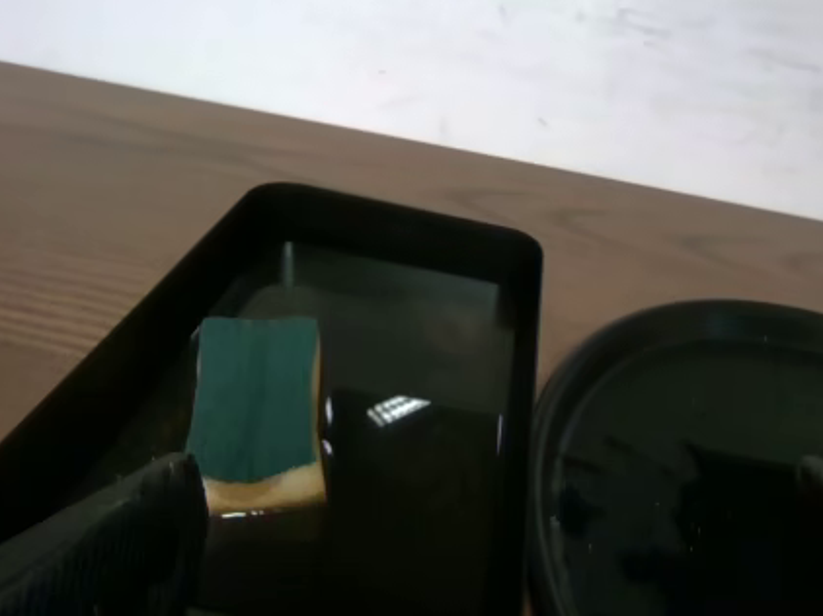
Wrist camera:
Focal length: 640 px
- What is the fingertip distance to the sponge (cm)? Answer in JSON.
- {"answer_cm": 19.9}
